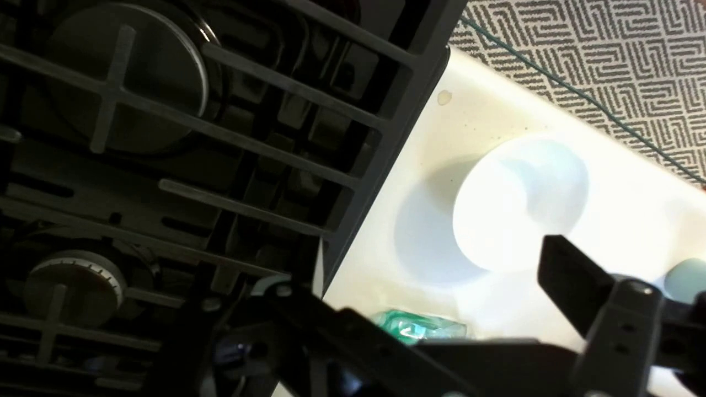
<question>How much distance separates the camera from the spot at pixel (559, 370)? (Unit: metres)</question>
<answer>Its depth is about 0.086 m.</answer>
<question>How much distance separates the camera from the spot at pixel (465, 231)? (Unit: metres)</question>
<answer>Its depth is about 0.406 m.</answer>
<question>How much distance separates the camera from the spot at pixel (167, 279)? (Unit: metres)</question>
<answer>Its depth is about 0.378 m.</answer>
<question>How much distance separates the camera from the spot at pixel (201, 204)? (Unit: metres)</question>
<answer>Its depth is about 0.354 m.</answer>
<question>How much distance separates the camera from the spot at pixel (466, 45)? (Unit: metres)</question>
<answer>Its depth is about 1.359 m.</answer>
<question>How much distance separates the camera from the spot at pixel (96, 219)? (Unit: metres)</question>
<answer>Its depth is about 0.330 m.</answer>
